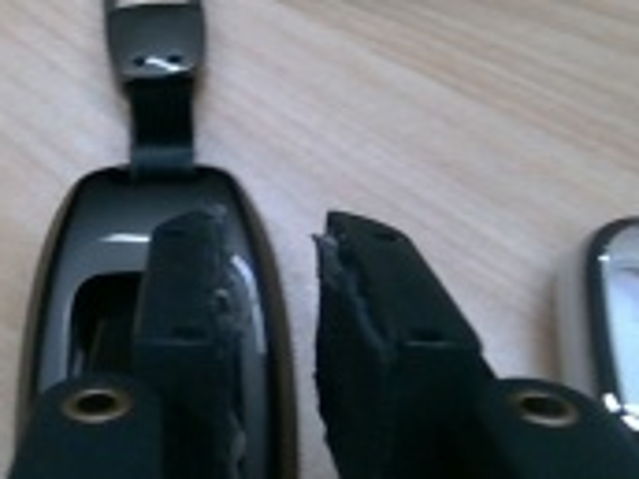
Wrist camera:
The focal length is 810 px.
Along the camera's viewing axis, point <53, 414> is 7 cm out.
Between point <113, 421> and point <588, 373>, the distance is 9 cm.
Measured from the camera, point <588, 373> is 13 cm away.
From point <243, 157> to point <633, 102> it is 8 cm.
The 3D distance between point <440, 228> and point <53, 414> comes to 10 cm.
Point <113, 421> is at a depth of 7 cm.
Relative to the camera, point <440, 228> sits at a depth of 15 cm.
